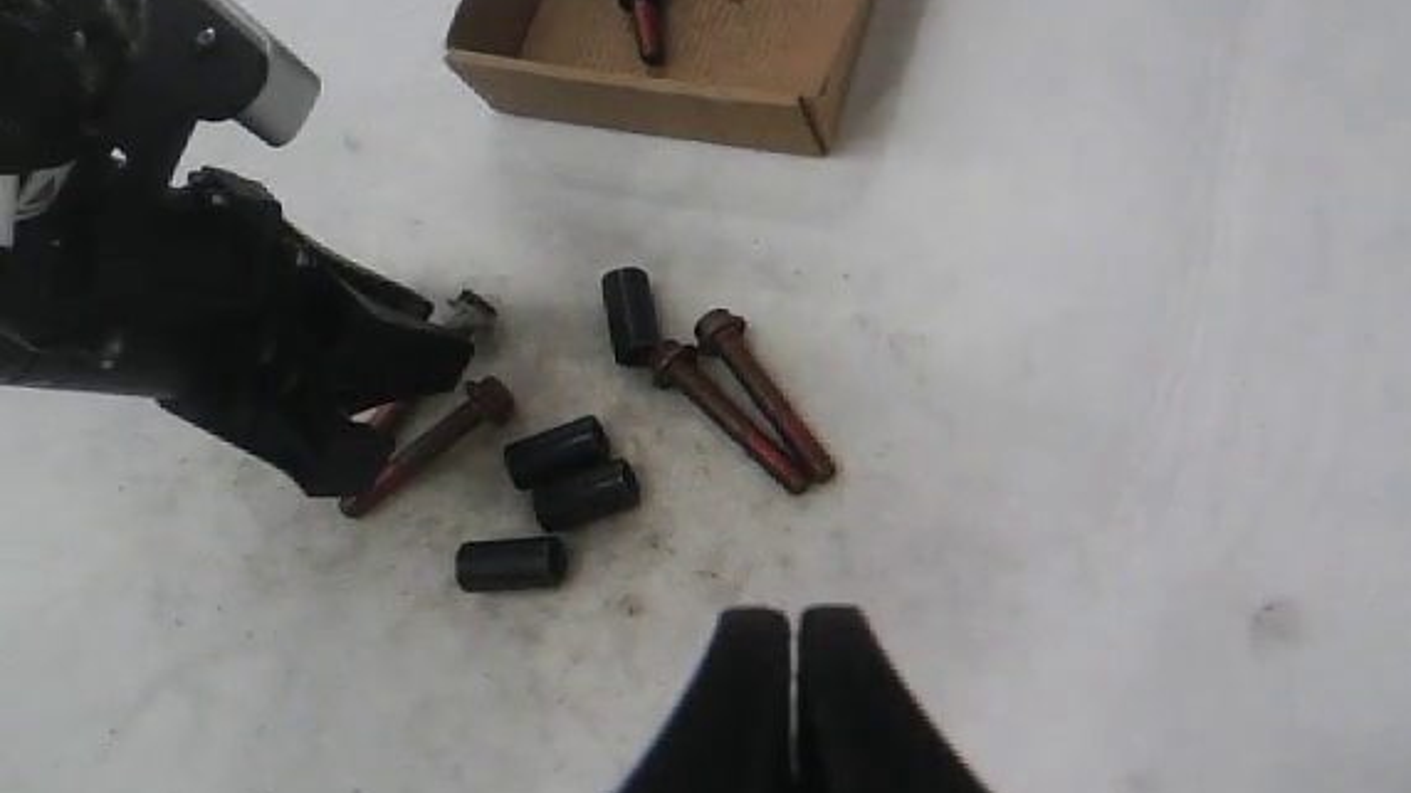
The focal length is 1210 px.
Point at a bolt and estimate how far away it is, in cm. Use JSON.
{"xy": [722, 332], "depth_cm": 43.4}
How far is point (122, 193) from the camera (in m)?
0.310
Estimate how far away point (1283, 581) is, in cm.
37.2
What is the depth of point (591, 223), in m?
0.480
